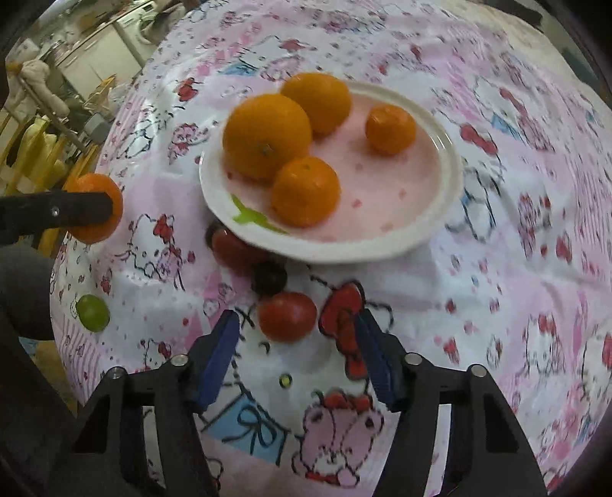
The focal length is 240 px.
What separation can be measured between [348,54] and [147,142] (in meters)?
0.254

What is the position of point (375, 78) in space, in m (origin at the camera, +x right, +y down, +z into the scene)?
(0.090, -0.199, 0.200)

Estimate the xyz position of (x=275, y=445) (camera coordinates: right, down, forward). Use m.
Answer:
(-0.012, 0.112, 0.105)

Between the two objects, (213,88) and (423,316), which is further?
(213,88)

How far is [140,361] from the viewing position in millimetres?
134

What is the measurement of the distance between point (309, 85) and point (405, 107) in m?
0.091

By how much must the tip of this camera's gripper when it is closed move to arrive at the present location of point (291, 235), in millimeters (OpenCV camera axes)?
(-4, -48, 11)

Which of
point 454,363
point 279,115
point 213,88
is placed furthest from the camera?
point 213,88

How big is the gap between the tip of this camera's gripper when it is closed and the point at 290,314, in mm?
8

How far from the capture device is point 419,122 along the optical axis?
159mm

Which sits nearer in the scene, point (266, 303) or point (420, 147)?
point (266, 303)

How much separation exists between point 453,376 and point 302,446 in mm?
93

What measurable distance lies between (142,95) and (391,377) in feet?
1.545

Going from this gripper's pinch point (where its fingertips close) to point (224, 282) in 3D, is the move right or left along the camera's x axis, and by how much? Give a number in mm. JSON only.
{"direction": "left", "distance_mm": 50}

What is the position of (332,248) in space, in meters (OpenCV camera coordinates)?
(0.019, -0.003, 0.123)

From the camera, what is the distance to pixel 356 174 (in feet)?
0.549

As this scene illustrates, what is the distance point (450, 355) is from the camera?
0.347 ft

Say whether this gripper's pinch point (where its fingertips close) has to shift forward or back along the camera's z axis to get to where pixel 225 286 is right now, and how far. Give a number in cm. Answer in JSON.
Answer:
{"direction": "forward", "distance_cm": 2.5}

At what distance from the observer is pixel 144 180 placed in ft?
0.594

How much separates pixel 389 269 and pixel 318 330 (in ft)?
0.182

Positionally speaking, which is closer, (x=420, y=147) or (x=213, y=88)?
(x=420, y=147)

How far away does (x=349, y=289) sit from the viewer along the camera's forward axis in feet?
0.452

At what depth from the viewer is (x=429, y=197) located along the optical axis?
0.138m

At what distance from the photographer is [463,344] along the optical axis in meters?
0.106

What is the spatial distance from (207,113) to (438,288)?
25.4 centimetres

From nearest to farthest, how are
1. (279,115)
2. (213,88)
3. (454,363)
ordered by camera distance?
(454,363), (279,115), (213,88)

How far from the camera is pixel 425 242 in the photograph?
0.133m
